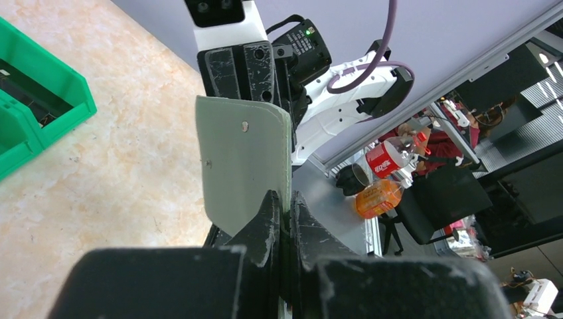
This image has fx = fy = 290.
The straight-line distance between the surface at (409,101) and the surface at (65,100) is 34 inches.
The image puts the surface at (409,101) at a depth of 34 inches.
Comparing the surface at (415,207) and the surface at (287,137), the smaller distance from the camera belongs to the surface at (287,137).
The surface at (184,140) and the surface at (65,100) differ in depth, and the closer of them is the surface at (65,100).
